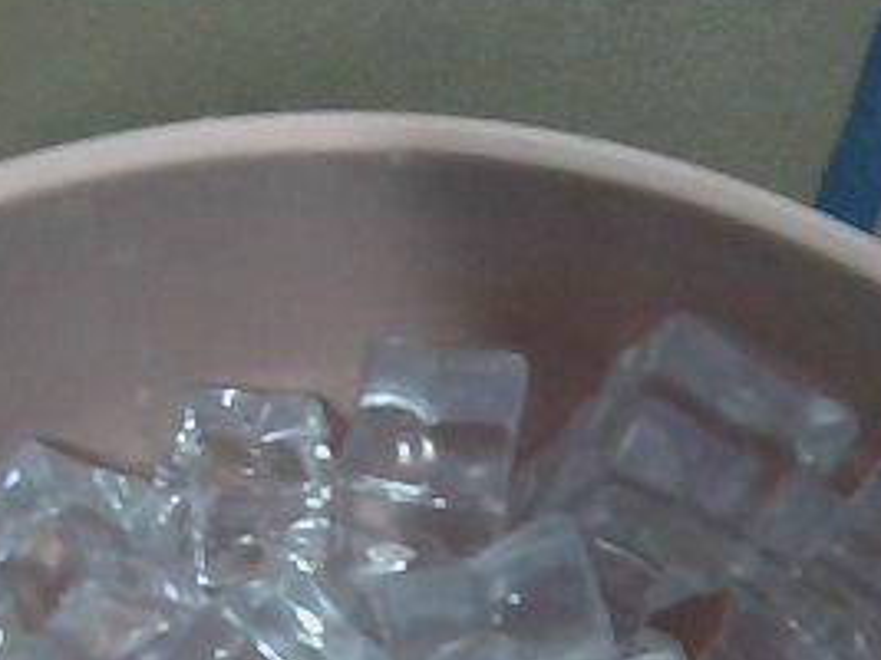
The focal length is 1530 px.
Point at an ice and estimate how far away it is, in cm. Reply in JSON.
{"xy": [433, 424], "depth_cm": 18.1}
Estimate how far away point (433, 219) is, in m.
0.147
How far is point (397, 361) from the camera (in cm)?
17.9
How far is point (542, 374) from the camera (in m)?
0.177
